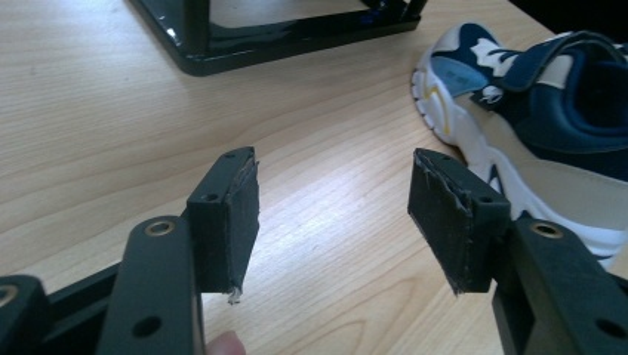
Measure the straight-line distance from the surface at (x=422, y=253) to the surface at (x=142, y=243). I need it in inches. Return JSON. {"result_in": 6.1}
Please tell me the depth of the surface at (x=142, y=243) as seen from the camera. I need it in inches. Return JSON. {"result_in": 2.7}
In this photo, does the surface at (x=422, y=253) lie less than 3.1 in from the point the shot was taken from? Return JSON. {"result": false}
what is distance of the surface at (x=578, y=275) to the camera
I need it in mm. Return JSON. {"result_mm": 58}
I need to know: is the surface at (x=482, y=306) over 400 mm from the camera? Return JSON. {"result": false}
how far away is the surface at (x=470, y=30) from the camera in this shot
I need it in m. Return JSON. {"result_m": 0.272}
